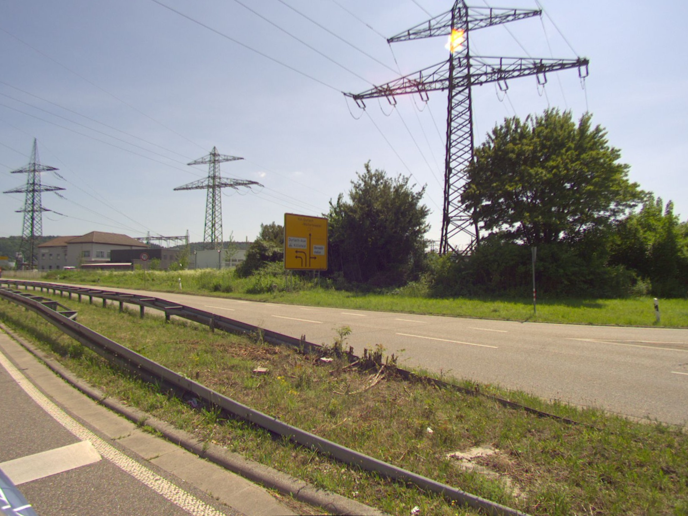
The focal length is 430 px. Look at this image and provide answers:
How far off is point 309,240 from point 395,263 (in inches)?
316

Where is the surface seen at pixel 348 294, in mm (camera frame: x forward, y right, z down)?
(26944, 242, 2222)

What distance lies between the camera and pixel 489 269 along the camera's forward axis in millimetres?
24404

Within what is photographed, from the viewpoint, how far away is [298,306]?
75.3 ft

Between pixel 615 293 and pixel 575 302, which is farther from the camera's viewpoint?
pixel 615 293

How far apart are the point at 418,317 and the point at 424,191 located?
588 inches

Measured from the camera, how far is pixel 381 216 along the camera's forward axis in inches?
1185

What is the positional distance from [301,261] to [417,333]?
15.7 meters

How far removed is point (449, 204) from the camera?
122ft

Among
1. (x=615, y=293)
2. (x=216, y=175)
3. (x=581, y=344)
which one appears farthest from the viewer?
(x=216, y=175)

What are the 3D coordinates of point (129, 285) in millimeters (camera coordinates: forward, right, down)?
(45024, -22973, 2829)

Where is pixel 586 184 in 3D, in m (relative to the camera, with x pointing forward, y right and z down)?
(26.64, 14.71, -4.32)

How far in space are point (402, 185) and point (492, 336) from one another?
2111 cm

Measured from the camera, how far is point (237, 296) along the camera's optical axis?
2780cm

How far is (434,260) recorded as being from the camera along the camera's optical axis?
28.6 m

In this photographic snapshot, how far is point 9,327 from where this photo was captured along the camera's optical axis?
10.4 metres

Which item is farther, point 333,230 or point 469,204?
point 333,230

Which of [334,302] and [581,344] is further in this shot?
[334,302]

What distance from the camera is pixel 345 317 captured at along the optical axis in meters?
16.9

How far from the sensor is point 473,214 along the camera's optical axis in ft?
104

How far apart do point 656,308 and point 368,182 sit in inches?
767

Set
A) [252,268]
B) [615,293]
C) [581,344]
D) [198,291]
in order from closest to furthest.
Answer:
[581,344] < [615,293] < [198,291] < [252,268]

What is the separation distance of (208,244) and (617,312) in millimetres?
69720
